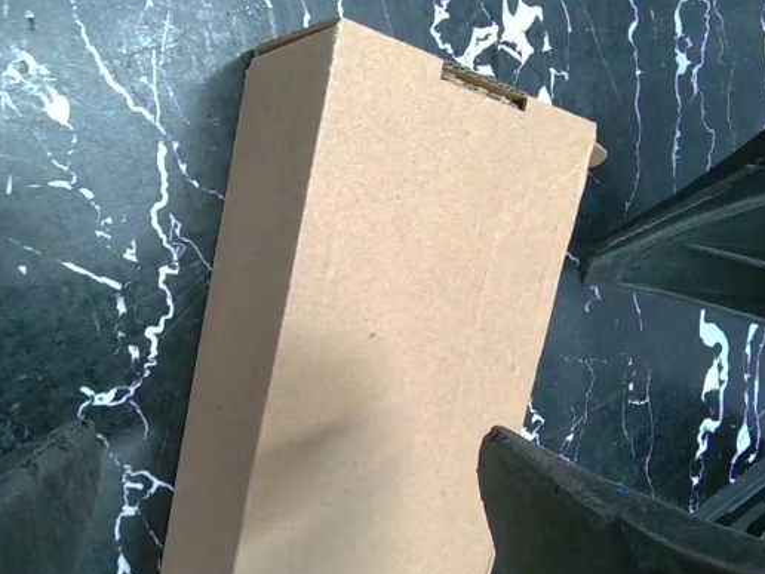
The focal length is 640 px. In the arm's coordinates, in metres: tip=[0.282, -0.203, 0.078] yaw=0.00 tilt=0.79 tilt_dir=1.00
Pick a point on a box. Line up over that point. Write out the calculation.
Box: at (411, 172)
Where the gripper would land: (257, 417)
Offset right in the picture ~ 0.040 m
Offset up in the picture ~ 0.061 m
Picture right, in the arm's axes = (cos(yaw), sin(yaw)) = (cos(0.00), sin(0.00)) = (1.000, 0.000)
Picture up, in the arm's axes = (-sin(yaw), cos(yaw)) = (0.000, 1.000)
Move = offset right * picture right + offset up * picture up = 0.040 * (1.000, 0.000) + 0.061 * (0.000, 1.000) = (0.040, 0.061) m
New position = tip + move = (0.282, -0.203) + (0.040, 0.061) = (0.322, -0.142) m
Length of the move = sqrt(0.040**2 + 0.061**2) = 0.073 m
Already lined up (within 0.02 m)? 0.073 >= 0.02, so no
